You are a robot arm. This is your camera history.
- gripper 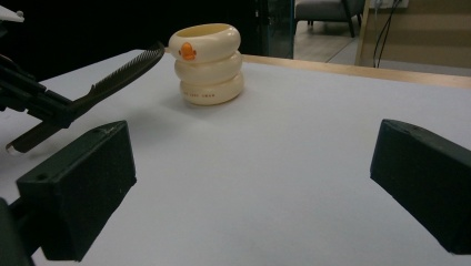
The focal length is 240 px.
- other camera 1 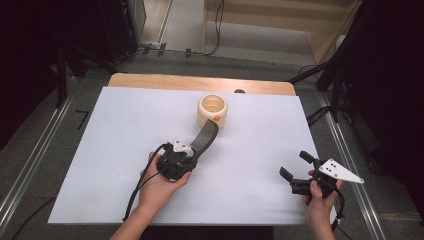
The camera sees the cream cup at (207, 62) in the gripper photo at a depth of 32.4 cm.
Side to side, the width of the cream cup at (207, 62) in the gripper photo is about 9.8 cm.
